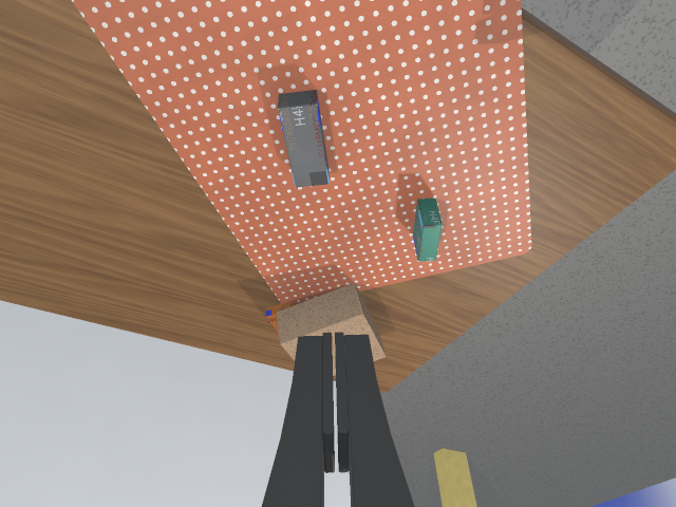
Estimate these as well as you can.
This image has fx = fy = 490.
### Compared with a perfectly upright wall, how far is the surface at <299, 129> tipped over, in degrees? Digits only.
90

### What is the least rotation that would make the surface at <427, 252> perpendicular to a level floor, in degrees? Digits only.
90

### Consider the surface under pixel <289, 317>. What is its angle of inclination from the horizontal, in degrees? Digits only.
90

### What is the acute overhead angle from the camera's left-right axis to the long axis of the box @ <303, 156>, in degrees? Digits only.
84

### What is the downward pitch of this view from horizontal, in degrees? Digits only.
43

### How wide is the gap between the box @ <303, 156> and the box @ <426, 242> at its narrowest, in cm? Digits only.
9.6

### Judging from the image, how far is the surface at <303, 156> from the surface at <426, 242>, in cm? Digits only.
14.9

